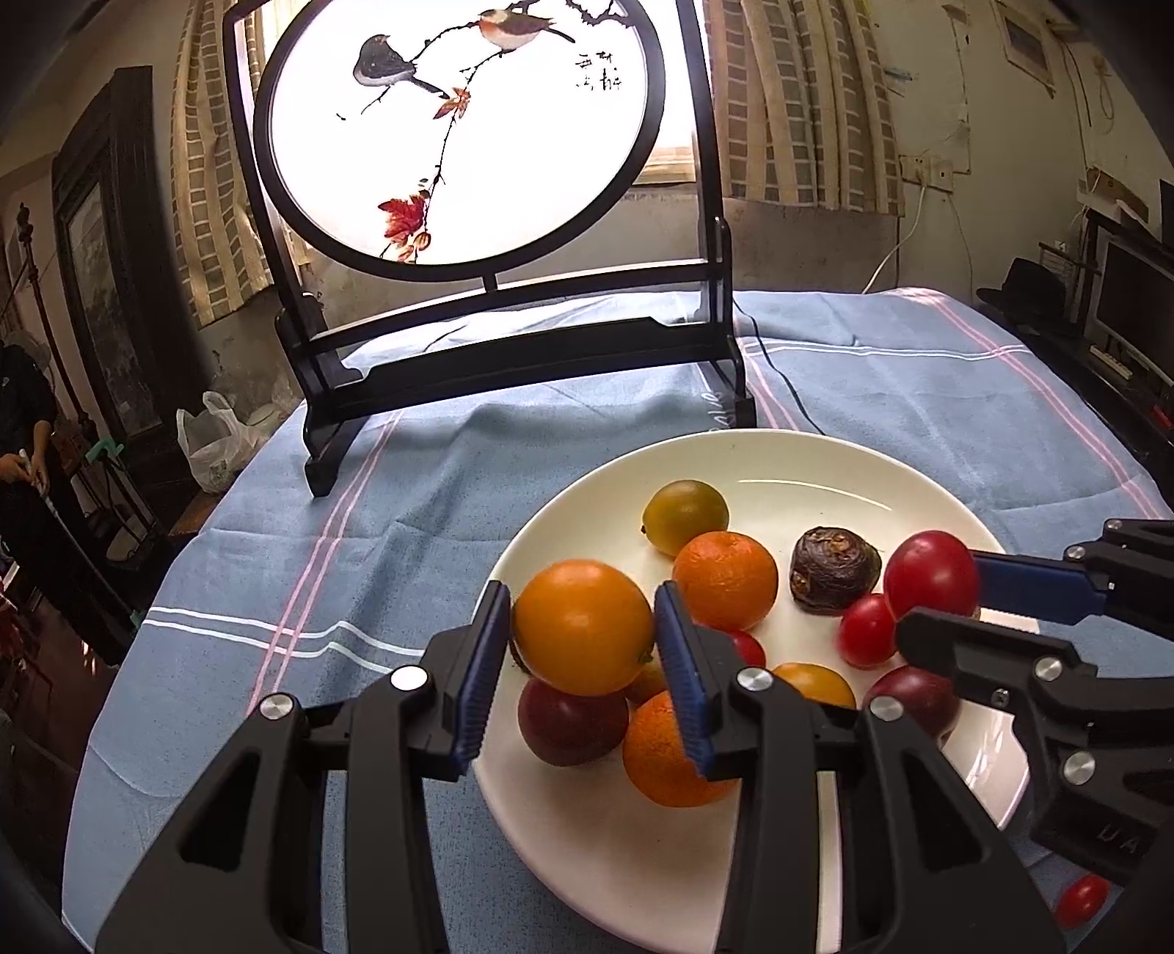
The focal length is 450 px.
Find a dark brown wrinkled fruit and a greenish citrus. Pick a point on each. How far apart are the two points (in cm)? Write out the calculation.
Dark brown wrinkled fruit: pixel (835, 569), depth ~ 16.9 cm
Greenish citrus: pixel (687, 516), depth ~ 20.3 cm
Offset in the image plane ~ 6.4 cm
Depth offset = 20.3 - 16.9 = 3.4 cm
Total distance = sqrt(offset in the image plane**2 + depth offset**2) = sqrt(6.4**2 + 3.4**2) = 7.2 cm
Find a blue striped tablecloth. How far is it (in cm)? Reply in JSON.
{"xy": [331, 558], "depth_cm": 25.9}
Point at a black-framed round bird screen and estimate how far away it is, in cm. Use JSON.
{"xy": [470, 133], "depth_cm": 23.3}
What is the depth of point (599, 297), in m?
0.536
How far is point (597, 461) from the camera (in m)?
0.307
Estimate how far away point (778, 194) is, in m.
0.662
